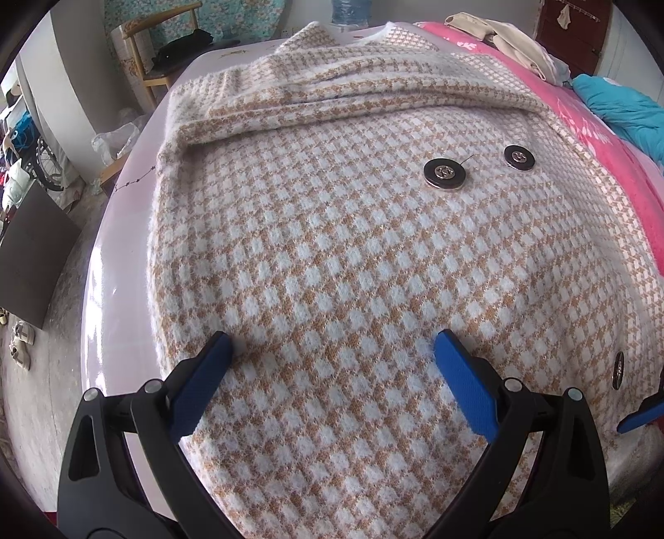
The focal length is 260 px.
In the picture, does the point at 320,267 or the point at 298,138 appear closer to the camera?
the point at 320,267

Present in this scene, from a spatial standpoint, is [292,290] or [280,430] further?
[292,290]

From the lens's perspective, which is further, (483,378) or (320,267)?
(320,267)

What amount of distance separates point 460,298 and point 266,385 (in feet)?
0.31

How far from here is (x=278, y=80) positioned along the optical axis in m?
0.18

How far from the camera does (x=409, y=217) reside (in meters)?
0.13

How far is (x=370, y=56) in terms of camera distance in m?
0.19

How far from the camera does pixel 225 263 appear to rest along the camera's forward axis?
11.8 cm

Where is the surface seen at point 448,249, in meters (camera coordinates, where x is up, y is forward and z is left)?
(0.007, 0.120, -0.058)

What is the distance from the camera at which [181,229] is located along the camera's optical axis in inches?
4.96

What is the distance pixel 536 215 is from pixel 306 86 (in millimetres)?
199

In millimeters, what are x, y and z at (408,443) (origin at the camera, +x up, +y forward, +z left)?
(-72, 81, -30)

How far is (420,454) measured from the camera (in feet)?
0.25

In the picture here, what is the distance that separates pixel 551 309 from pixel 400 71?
0.23m

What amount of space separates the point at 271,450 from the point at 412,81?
26.3 cm

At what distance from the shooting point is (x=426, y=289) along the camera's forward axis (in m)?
0.11

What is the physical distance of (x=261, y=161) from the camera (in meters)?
0.15
